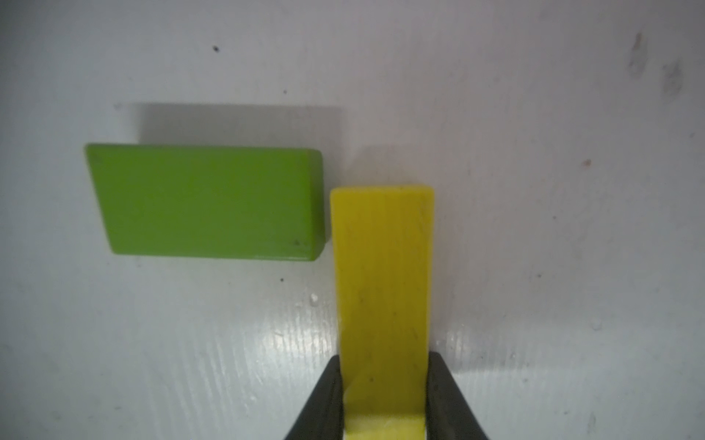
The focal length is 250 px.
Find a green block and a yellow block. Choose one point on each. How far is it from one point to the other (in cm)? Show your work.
Green block: pixel (205, 201), depth ≈ 6.8 cm
Yellow block: pixel (381, 285), depth ≈ 7.4 cm
Gap across the image ≈ 5.4 cm
Depth gap = 7.4 - 6.8 = 0.6 cm
Straight-line distance = √(gap across the image² + depth gap²) = √(5.4² + 0.6²) = 5.4 cm
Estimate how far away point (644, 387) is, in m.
0.095
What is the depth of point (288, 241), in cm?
7.0
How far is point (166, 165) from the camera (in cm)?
6.6
